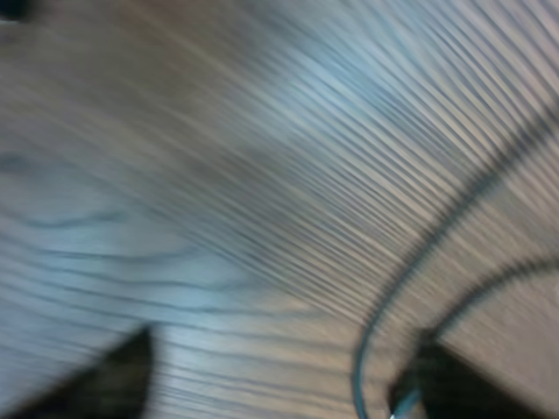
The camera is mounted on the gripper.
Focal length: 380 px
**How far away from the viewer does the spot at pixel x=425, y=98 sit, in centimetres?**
I'd say 14.1 cm.

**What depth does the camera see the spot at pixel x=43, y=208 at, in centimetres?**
13.9 cm, roughly.

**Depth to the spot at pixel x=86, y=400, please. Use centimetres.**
7.2 cm from the camera.

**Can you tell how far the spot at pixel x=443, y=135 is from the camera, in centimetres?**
I'd say 14.8 cm.

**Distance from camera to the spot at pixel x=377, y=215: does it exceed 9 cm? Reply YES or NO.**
YES.

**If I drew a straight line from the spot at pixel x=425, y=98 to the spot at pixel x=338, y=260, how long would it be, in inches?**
About 2.9 in apart.

